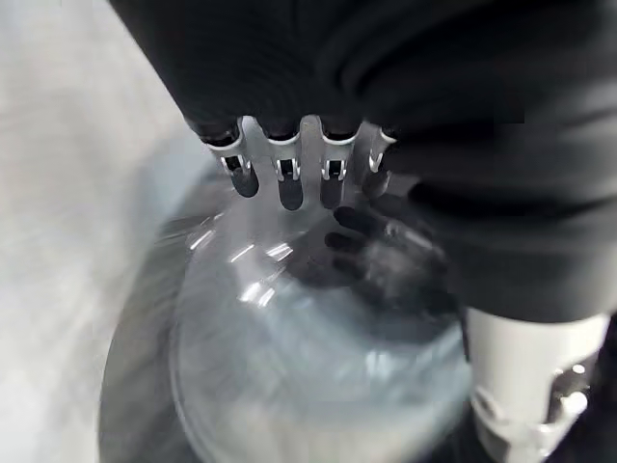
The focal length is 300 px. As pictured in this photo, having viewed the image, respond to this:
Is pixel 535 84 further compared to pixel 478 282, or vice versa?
pixel 478 282

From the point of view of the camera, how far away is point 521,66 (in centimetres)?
7.8

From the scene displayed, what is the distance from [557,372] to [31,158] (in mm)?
620

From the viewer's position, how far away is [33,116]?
436 millimetres

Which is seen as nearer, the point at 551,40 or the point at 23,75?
the point at 551,40

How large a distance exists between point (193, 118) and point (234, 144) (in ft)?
0.26

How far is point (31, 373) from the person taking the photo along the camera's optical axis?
1.279 feet

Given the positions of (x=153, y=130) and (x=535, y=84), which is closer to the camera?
(x=535, y=84)

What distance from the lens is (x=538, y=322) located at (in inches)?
5.34

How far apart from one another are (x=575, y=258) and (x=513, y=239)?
2.3cm

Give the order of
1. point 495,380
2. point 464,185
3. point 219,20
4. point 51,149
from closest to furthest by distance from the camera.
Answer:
point 219,20 → point 464,185 → point 495,380 → point 51,149

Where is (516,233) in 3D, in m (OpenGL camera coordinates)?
(0.076, 0.005, -0.116)

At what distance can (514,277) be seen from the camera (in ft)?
0.43

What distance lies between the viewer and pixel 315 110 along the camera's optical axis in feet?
0.27

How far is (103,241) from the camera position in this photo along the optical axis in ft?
1.59

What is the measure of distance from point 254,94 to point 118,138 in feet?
1.82

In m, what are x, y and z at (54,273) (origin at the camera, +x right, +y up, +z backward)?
(-0.367, -0.035, -0.427)

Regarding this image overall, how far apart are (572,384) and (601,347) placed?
107mm

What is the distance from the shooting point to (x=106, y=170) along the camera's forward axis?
0.51 m

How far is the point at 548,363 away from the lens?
0.15m

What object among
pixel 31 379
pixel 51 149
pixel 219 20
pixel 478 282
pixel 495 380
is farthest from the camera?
pixel 51 149

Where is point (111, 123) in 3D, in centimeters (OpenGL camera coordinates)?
(-34.8, 21.2, -51.9)

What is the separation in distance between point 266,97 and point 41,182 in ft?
1.71
